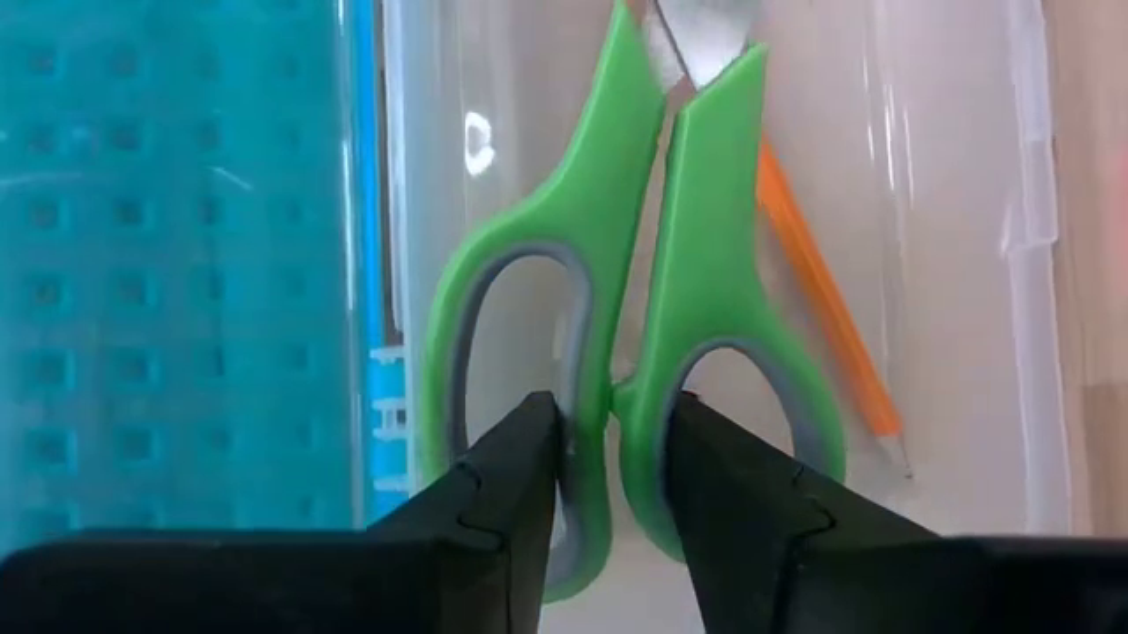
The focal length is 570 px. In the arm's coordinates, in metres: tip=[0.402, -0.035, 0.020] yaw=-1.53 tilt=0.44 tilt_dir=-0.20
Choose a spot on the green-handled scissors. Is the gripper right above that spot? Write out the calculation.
Green-handled scissors: at (615, 302)
Where the gripper would land: (620, 421)
Error right in the image ~ -0.004 m
Error up in the image ~ 0.021 m
Image right, in the arm's axes = (cos(yaw), sin(yaw)) = (cos(-1.53), sin(-1.53)) = (0.041, -0.999)
Image up, in the arm's axes = (-sin(yaw), cos(yaw)) = (0.999, 0.041)
Move = error right * image right + error up * image up = -0.004 * (0.041, -0.999) + 0.021 * (0.999, 0.041) = (0.021, 0.005) m
Goal = tip + move = (0.402, -0.035) + (0.021, 0.005) = (0.423, -0.030) m
Length of the move = sqrt(0.021**2 + 0.005**2) = 0.022 m
Lined up (within 0.02 m)? 0.022 >= 0.02, so no
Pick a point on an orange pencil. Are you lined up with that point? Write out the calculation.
Orange pencil: at (829, 302)
Where the gripper would land: (620, 421)
Error right in the image ~ 0.056 m
Error up in the image ~ 0.026 m
Image right, in the arm's axes = (cos(yaw), sin(yaw)) = (cos(-1.53), sin(-1.53)) = (0.041, -0.999)
Image up, in the arm's axes = (-sin(yaw), cos(yaw)) = (0.999, 0.041)
Move = error right * image right + error up * image up = 0.056 * (0.041, -0.999) + 0.026 * (0.999, 0.041) = (0.028, -0.055) m
Goal = tip + move = (0.402, -0.035) + (0.028, -0.055) = (0.430, -0.090) m
Length of the move = sqrt(0.028**2 + (-0.055)**2) = 0.062 m
Lined up (within 0.02 m)? 0.062 >= 0.02, so no
